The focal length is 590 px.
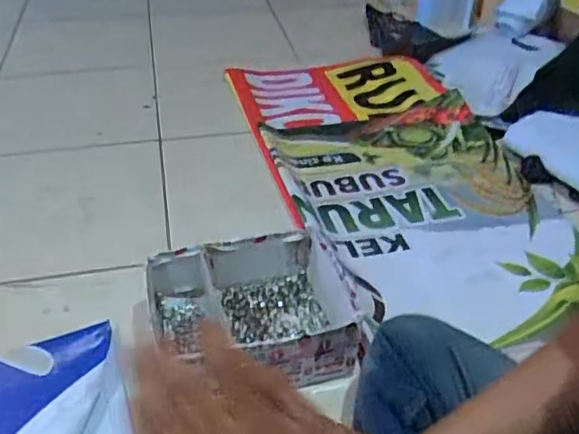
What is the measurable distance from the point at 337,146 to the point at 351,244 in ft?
1.107

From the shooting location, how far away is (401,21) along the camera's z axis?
6.168 feet

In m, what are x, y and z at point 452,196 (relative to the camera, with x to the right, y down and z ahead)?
(0.323, -0.041, 1.174)

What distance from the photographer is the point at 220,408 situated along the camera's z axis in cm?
33.0

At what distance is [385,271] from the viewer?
1.005 m

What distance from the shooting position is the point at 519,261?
1.026 meters

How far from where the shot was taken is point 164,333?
84.7 centimetres

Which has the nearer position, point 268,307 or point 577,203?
point 268,307

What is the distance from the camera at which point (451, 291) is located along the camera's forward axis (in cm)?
97.2

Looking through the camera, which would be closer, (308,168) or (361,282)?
(361,282)

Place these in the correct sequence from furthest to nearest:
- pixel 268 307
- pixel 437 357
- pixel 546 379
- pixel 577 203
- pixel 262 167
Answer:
pixel 262 167
pixel 577 203
pixel 268 307
pixel 437 357
pixel 546 379

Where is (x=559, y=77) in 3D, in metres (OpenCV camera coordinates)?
(0.586, -0.302, 1.287)

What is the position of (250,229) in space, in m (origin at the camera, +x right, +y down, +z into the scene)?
(-0.095, 0.029, 1.440)

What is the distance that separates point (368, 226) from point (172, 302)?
39.7cm

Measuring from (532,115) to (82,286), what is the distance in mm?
972

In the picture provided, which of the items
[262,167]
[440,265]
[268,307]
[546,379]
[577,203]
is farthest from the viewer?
[262,167]

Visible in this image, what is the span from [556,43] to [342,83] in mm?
580

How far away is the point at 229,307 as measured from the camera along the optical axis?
88.6 cm

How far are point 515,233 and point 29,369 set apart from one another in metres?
0.833

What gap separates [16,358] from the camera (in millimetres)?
808

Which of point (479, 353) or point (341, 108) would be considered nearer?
point (479, 353)

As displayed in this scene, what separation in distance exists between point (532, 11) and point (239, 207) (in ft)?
3.336

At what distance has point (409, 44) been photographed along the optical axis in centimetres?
174.9
